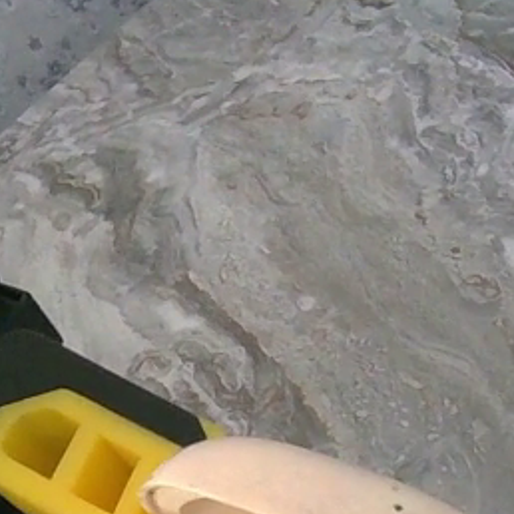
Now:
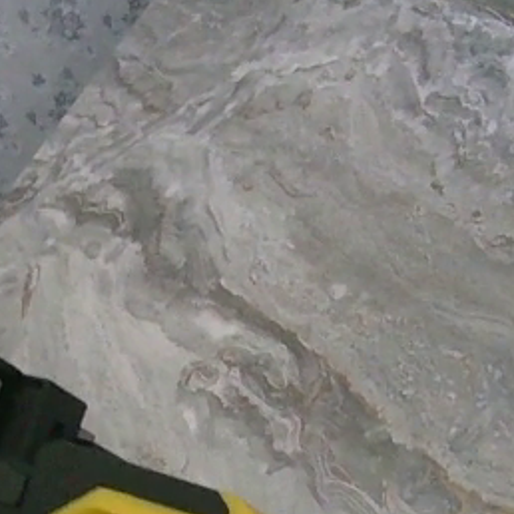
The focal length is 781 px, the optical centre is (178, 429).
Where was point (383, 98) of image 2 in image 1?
[380, 123]
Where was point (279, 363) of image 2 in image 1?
[235, 365]
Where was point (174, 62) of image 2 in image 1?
[177, 52]
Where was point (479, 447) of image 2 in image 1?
[424, 479]
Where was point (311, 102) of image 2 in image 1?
[309, 115]
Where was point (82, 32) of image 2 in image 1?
[88, 6]
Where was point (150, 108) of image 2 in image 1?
[145, 92]
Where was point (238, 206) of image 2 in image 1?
[218, 203]
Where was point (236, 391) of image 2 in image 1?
[186, 386]
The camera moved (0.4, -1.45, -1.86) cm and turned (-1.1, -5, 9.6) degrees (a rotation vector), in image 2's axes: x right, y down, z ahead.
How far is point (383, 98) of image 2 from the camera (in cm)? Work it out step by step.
In image 1: (380, 123)
Lens distortion: small
Without the rotation = (380, 123) rotated by (1.1, 5, -9.6) degrees = (399, 62)
Shift in y = 62 − 98 = -36 px
Pixels from centre = 62 − 429 = -367 px
Depth = (focal length × move down − pixels from centre × move ahead) / shift = (781 × (-1.45) − (-367) × (-1.86)) / (-36) = (-1132.45 − 682.62) / (-36) = -1815.07 / (-36) = 50.4 cm
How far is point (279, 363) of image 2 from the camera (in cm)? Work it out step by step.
In image 1: (235, 365)
Lens distortion: small
Without the rotation = (235, 365) rotated by (1.1, 5, -9.6) degrees = (291, 335)
Shift in y = 335 − 363 = -28 px
Pixels from centre = 335 − 429 = -94 px
Depth = (focal length × move down − pixels from centre × move ahead) / shift = (781 × (-1.45) − (-94) × (-1.86)) / (-28) = (-1132.45 − 174.84) / (-28) = -1307.29 / (-28) = 46.7 cm
